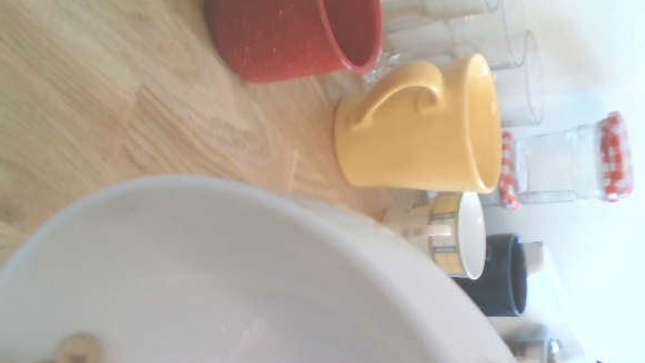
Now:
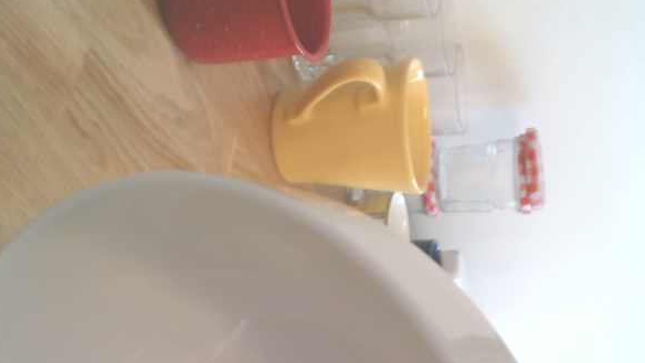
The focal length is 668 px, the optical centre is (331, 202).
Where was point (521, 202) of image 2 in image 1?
[606, 191]
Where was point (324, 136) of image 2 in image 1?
[385, 141]
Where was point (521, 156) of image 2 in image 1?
[604, 142]
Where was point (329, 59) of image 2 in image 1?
[394, 59]
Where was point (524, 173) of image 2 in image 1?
[607, 161]
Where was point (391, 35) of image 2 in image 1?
[452, 32]
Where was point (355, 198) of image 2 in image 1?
[430, 196]
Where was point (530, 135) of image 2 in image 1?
[613, 119]
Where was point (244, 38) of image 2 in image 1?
[292, 57]
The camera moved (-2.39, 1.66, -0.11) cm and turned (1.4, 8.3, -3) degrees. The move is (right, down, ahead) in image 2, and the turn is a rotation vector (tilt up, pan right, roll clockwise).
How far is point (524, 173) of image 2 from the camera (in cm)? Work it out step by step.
Match in image 1: (607, 161)
Lens distortion: small
With the camera's turn undone = (607, 161) rotated by (-1.4, -8.3, 3) degrees = (500, 190)
Parallax in x = 500 − 524 = -24 px
Pixels from centre = 500 − 331 = 169 px
Depth = (focal length × move right − pixels from centre × move ahead) ÷ parallax = (668 × (-2.39) − 169 × (-0.11)) ÷ (-24) = (-1596.52 − (-18.59)) ÷ (-24) = -1577.93 ÷ (-24) = 65.7 cm
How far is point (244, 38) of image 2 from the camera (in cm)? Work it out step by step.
Match in image 1: (292, 57)
Lens distortion: small
With the camera's turn undone = (292, 57) rotated by (-1.4, -8.3, 3) degrees = (201, 67)
Parallax in x = 201 − 244 = -43 px
Pixels from centre = 201 − 331 = -130 px
Depth = (focal length × move right − pixels from centre × move ahead) ÷ parallax = (668 × (-2.39) − (-130) × (-0.11)) ÷ (-43) = (-1596.52 − 14.3) ÷ (-43) = -1610.82 ÷ (-43) = 37.5 cm
